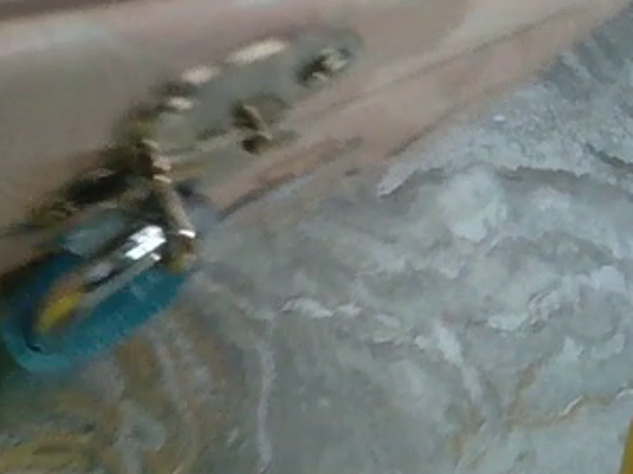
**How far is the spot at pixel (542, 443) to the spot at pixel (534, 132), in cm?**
8.1

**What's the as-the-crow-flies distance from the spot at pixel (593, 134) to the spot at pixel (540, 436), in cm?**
9.5

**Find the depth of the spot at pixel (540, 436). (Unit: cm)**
17.5

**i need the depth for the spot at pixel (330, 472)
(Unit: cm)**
14.4

